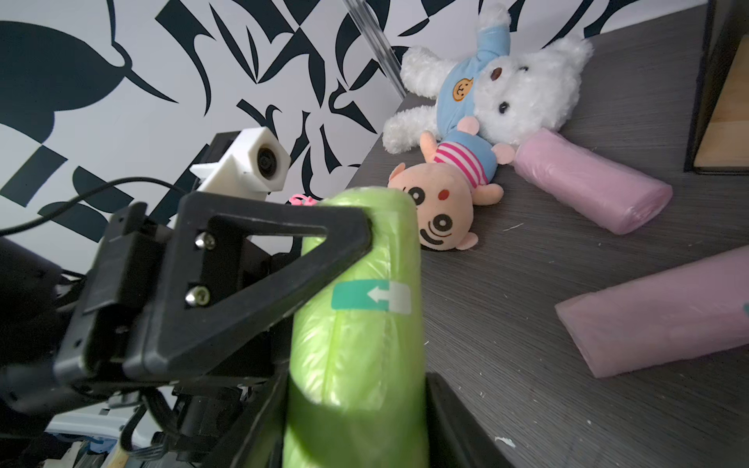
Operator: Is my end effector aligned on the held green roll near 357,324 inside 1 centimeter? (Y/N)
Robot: N
